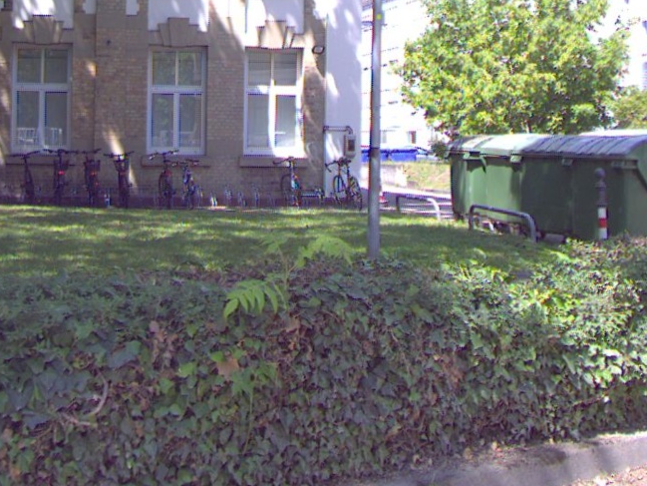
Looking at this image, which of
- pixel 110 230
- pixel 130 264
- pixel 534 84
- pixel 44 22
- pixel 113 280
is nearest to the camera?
pixel 113 280

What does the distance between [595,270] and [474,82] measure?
30632 mm

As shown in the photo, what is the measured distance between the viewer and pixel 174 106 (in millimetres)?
21364

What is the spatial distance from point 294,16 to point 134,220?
9.85m

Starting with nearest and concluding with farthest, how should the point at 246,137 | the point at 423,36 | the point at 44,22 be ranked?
1. the point at 44,22
2. the point at 246,137
3. the point at 423,36

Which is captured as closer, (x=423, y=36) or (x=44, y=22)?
(x=44, y=22)

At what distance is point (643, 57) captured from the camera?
5012 cm

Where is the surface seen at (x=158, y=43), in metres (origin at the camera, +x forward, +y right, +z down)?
(21.02, -3.61, -4.17)

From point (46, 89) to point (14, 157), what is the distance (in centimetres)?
172

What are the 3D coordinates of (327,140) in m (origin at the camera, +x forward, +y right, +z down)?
(21.51, 0.05, -2.13)

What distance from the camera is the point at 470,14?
124 ft

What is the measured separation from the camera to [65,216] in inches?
509

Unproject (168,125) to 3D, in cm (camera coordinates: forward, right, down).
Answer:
(2099, -336, -242)

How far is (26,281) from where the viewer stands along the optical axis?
750 cm

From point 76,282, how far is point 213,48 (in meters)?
13.8

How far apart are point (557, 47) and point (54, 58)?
64.3 feet

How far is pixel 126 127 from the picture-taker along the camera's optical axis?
20.5 m

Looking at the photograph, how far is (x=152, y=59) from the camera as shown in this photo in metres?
21.3

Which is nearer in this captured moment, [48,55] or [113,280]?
[113,280]

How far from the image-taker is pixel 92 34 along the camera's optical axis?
2003 centimetres

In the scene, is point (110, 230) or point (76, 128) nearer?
point (110, 230)

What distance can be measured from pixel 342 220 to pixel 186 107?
357 inches

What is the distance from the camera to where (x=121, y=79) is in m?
20.3
